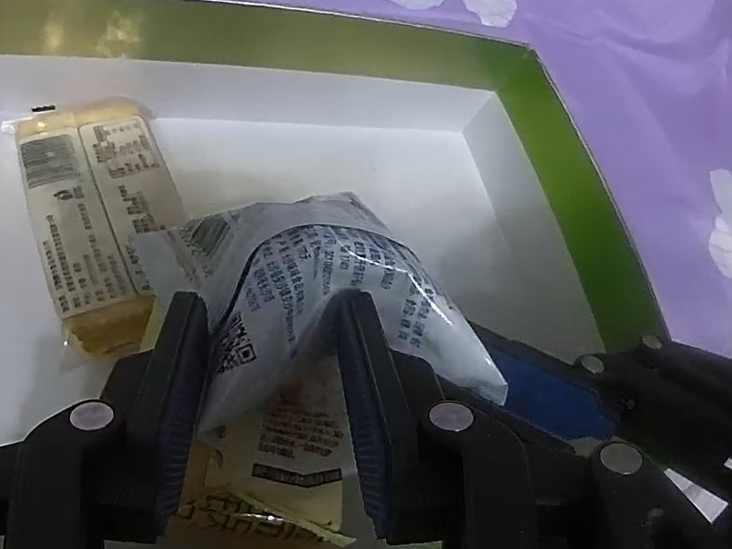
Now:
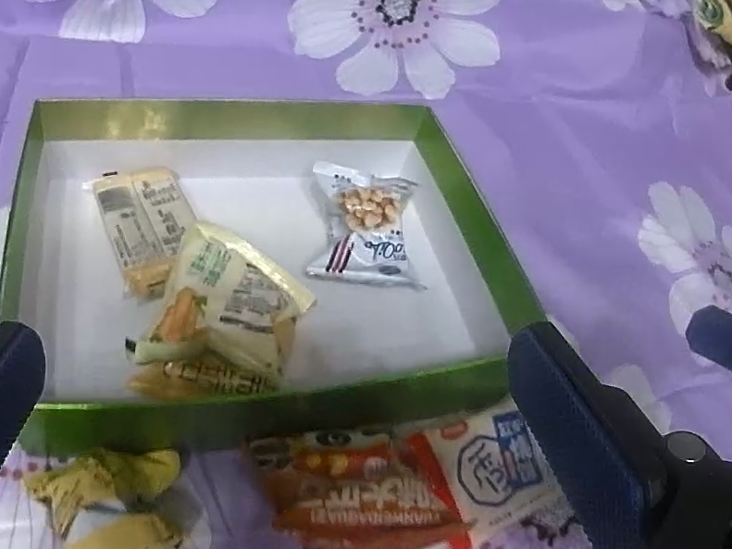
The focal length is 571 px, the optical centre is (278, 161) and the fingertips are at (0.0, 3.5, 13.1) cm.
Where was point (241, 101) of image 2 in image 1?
[248, 5]
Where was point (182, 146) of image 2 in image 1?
[160, 70]
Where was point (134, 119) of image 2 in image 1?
[88, 23]
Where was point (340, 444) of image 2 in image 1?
out of view
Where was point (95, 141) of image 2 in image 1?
[24, 56]
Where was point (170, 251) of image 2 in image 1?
[141, 278]
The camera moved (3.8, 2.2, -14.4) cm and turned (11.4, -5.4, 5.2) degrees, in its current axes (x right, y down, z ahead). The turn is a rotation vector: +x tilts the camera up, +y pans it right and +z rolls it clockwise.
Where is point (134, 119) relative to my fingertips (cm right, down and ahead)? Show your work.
Same point in image 1: (88, 23)
Lens distortion: too large to triangulate
Depth ≈ 35.6 cm
Right of the camera ≈ -9.2 cm
Down from the camera ≈ -2.6 cm
Offset = (right, down, depth) - fingertips = (-9.2, -2.6, 35.6) - (0.0, 3.5, 13.1) = (-9.2, -6.1, 22.5) cm
Would the fingertips close on that exact spot? no
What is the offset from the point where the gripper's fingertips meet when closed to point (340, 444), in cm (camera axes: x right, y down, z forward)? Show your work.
Same point in image 1: out of view, so can't triangulate
Depth ≈ 23.2 cm
Right of the camera ≈ 2.8 cm
Down from the camera ≈ 12.7 cm
Offset = (right, down, depth) - fingertips = (2.8, 12.7, 23.2) - (0.0, 3.5, 13.1) = (2.8, 9.2, 10.1) cm
Would the fingertips close on that exact spot? no
